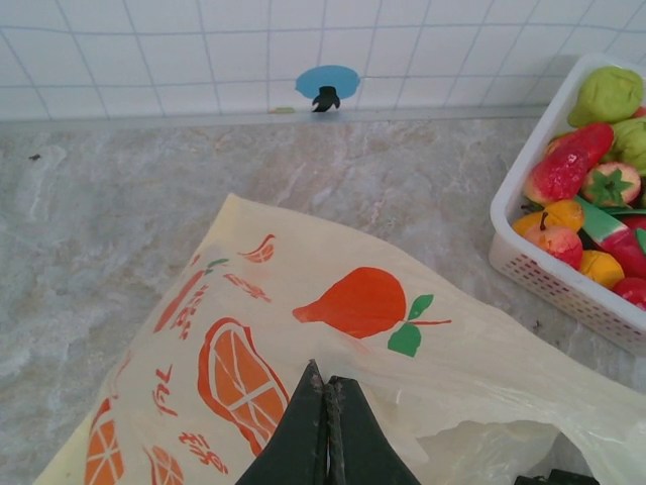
Q1. From the camera's point of view, is the bag at 303,303 or point 133,23 farther away?
A1. point 133,23

Q2. From the camera's point of view, is point 273,322 or point 507,300 farther away?
A2. point 507,300

Q3. Please report the distance between the lens and point 637,205.
A3. 43.8 cm

Q4. Could you estimate how far point 216,177 is from the camera?
A4. 49.6 cm

Q5. the depth at point 282,50?
A5. 49.9 cm

Q6. Distance of point 216,177 relative to the bag at 303,303?
A6. 34.2 cm

